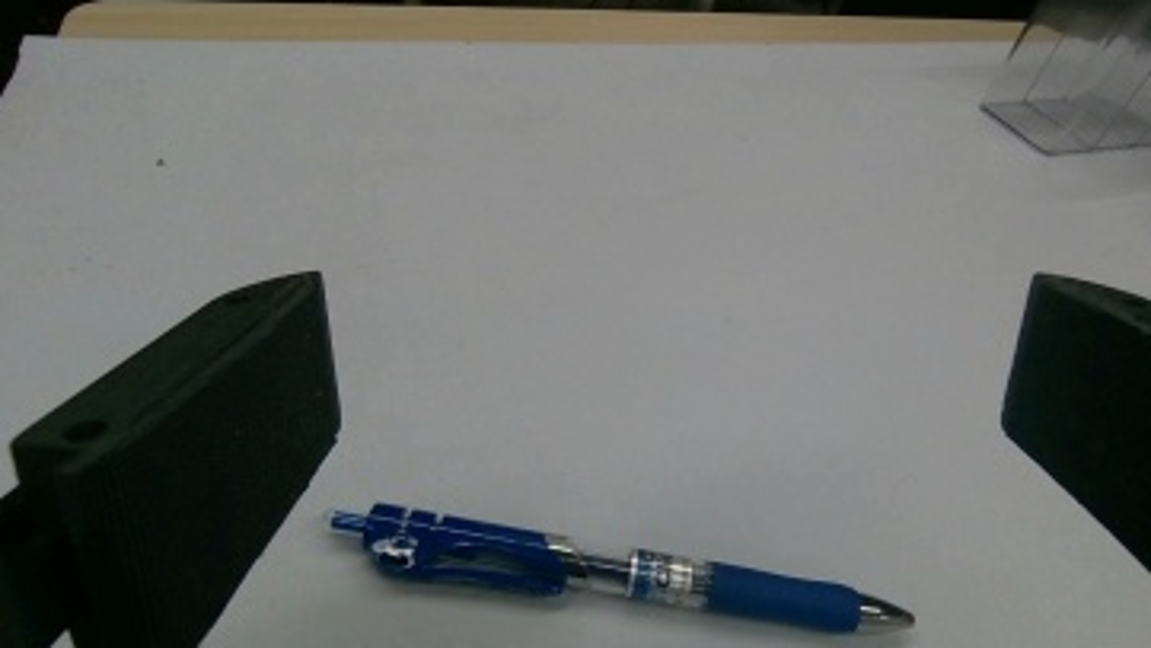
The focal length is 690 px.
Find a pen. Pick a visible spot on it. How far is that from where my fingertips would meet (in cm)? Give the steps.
Where the fingertips would meet: pixel (687, 303), depth ≈ 11.2 cm
Pen: pixel (428, 547), depth ≈ 17.1 cm
Ahead = object depth − fingertip depth = 17.1 − 11.2 = 5.9 cm
Right of the fingertips ≈ -5.9 cm
Down from the fingertips ≈ 6.2 cm
Total distance = √(ahead² + right² + down²) = √(5.9² + (-5.9)² + 6.2²) = 10.4 cm
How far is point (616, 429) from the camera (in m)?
0.215
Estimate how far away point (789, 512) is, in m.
0.203
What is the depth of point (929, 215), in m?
0.340
